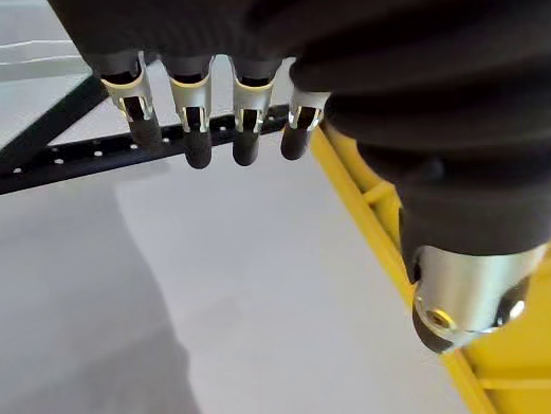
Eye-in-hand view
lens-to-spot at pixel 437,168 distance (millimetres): 84
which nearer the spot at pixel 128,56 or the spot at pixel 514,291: spot at pixel 128,56
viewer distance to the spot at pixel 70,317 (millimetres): 599
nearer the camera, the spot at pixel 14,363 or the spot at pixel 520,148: spot at pixel 520,148
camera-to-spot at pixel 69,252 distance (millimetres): 639
